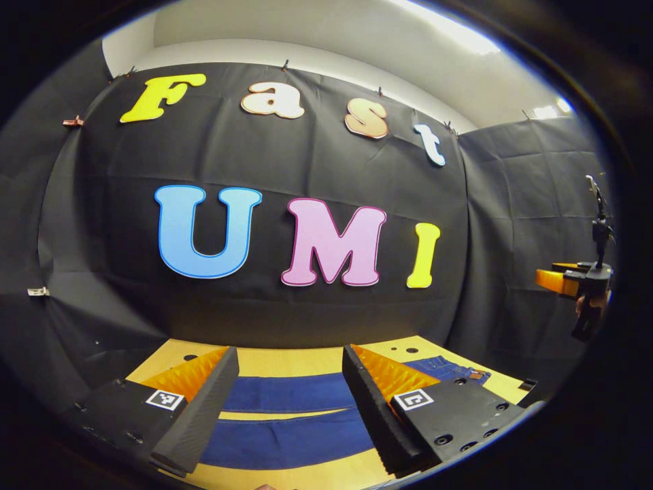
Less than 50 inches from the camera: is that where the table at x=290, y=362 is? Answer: Yes.
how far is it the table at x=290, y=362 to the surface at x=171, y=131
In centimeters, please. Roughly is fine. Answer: 92 centimeters.
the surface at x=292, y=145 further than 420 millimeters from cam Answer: Yes.
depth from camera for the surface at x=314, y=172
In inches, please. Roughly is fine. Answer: 24 inches.
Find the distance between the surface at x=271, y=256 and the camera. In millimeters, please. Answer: 603 millimeters.
